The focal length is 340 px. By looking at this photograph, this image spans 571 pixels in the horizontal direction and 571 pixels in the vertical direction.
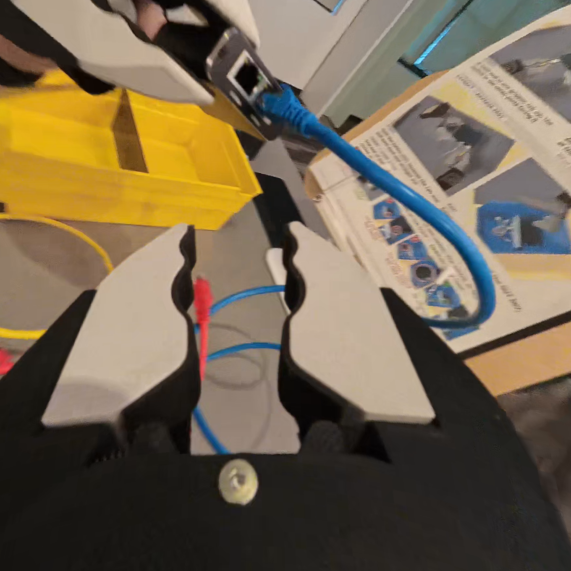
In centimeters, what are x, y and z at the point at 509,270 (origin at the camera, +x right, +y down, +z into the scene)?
(20.8, -2.1, 35.5)

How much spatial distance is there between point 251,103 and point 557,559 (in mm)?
150

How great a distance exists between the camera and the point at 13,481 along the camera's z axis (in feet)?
0.17

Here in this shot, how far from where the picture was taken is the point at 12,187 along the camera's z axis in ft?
0.91

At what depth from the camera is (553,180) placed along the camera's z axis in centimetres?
34.8

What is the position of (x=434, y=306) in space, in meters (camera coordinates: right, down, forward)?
(0.147, 0.016, 0.377)

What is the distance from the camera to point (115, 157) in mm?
441

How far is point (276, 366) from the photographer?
0.44 metres

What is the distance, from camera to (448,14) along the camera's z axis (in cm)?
344.9

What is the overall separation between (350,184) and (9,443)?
43.3 cm

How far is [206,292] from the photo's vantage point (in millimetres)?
336

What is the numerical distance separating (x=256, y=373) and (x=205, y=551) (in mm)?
380

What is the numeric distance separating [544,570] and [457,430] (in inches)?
0.73

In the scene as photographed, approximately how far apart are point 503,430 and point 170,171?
52.7cm

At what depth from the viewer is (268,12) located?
257.3 cm

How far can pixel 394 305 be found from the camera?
3.68 inches

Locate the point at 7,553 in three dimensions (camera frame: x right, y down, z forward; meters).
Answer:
(-0.036, 0.034, 0.043)
